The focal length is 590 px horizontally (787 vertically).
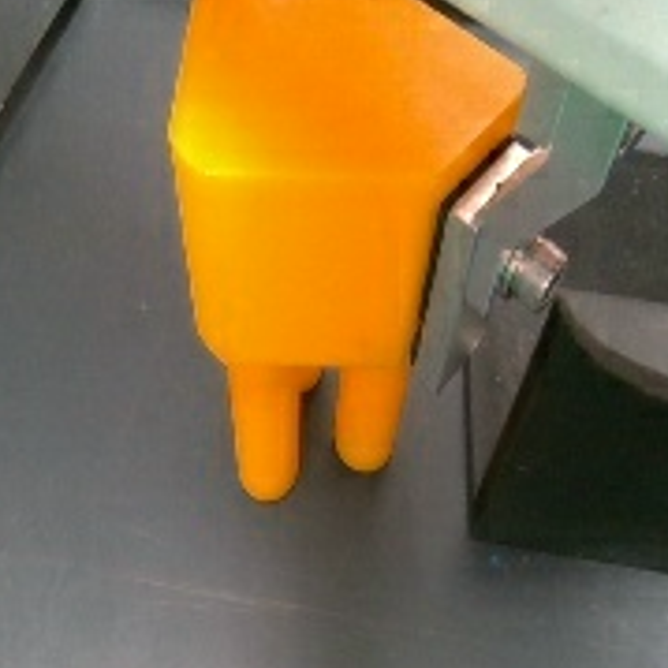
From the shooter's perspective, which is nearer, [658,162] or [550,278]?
[550,278]

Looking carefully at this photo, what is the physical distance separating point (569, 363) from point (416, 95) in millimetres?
54

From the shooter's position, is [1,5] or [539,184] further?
[1,5]

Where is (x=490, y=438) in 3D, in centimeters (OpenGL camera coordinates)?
(4.9, -2.5, -18.7)

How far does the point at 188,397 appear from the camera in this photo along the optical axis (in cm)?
19.4

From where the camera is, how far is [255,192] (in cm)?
10.7

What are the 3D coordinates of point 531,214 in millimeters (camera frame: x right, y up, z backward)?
(35, 16, -108)

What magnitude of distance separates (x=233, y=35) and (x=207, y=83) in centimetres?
1.3

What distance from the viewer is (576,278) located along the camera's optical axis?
0.22 metres

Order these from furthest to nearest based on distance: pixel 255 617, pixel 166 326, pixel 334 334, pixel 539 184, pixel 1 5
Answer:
pixel 1 5 > pixel 166 326 > pixel 255 617 > pixel 334 334 > pixel 539 184

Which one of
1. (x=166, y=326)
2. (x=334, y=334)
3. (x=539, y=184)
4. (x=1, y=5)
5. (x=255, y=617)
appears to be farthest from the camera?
(x=1, y=5)

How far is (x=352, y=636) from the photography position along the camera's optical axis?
0.16m

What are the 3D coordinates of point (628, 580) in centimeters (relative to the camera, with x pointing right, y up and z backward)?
(8.6, -5.4, -17.4)

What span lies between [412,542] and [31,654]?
0.11 meters

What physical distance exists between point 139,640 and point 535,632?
110mm

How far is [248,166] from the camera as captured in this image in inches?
4.15

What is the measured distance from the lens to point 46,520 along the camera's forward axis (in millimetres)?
169

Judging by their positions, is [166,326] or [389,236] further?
[166,326]

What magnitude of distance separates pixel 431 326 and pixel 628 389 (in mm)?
44

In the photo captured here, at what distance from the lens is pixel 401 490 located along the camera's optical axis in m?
0.18

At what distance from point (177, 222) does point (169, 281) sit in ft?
0.08

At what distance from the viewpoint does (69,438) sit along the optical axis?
0.602 ft

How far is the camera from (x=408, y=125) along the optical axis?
112mm
